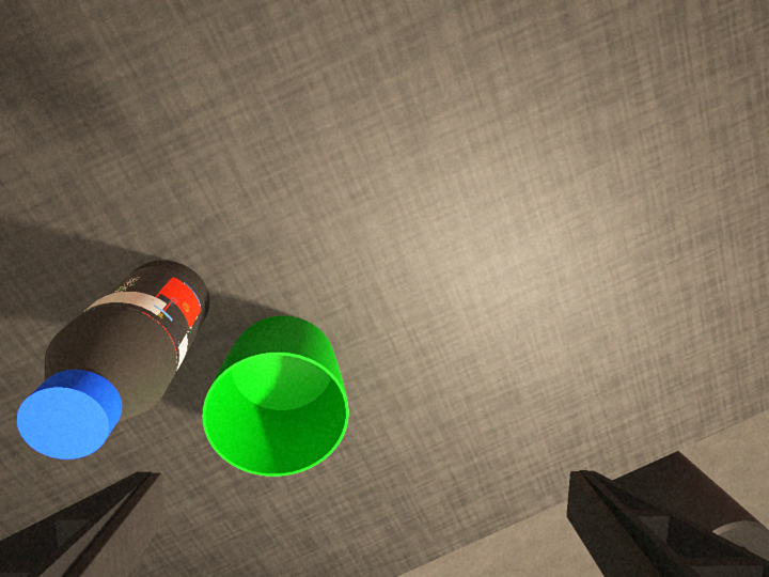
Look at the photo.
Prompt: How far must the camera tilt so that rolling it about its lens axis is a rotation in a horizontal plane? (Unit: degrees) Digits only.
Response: 20

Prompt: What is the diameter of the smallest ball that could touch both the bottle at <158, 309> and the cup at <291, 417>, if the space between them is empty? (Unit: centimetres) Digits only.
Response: 1.9

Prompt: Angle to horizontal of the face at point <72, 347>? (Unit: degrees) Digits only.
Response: 65

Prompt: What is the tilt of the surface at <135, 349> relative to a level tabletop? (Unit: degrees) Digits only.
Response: 65

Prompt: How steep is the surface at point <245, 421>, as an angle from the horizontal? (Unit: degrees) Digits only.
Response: 85

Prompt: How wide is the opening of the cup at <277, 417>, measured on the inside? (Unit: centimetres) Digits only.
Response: 7.5

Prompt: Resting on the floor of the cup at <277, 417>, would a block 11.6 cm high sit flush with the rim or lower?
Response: no

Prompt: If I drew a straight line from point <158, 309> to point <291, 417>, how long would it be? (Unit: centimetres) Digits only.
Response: 12.7

